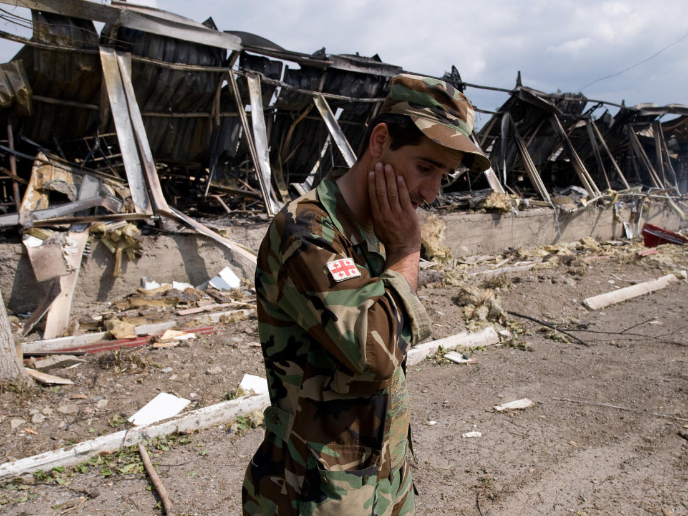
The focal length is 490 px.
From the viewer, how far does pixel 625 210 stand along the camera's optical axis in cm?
1414

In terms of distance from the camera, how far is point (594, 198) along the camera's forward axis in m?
13.1

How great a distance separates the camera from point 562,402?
14.0 feet

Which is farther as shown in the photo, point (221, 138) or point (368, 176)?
point (221, 138)

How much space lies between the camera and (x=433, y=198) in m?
1.34

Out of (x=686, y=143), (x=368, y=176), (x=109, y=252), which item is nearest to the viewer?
(x=368, y=176)

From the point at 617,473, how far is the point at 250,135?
732cm

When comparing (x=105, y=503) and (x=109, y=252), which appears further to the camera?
(x=109, y=252)

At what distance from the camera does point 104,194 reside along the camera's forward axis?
22.4 feet

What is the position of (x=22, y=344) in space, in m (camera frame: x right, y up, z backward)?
(-3.13, -0.84, -4.73)

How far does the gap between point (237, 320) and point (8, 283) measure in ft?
8.70

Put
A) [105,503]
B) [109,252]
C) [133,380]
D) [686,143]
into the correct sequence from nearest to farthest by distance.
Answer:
[105,503]
[133,380]
[109,252]
[686,143]

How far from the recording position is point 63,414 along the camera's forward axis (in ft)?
12.4

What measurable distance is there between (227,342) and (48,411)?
1791 millimetres

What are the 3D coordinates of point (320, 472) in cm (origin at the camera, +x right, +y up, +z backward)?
(-6, -52, -118)

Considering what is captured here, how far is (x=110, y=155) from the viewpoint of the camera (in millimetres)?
8182

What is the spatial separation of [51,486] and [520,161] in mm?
14071

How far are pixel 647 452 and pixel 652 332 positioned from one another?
3261mm

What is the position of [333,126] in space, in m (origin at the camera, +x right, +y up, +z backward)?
(-0.21, 2.59, -9.59)

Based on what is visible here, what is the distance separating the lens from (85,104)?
7885 mm

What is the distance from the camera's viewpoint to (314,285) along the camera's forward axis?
41.7 inches

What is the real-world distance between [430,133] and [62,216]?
20.9 ft
